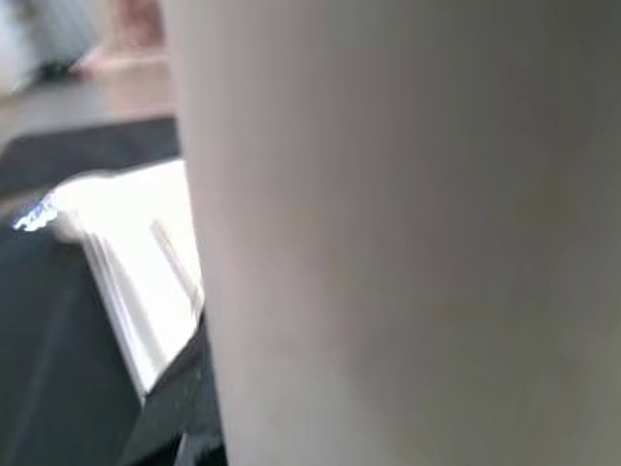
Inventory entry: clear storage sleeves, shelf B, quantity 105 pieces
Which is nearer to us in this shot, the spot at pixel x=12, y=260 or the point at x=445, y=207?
The point at x=445, y=207
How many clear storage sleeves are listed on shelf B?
105 pieces
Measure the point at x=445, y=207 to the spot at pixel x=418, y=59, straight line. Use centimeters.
Approximately 1.2 centimeters
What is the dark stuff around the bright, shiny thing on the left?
A dark, blurry surface, hard to identify
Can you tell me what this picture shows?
A blurry close-up in which a plain grey-beige surface fills most of the view, with a shiny, bright whitish object on something dark to the left.
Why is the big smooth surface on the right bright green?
It isn't green; it's greyish beige.
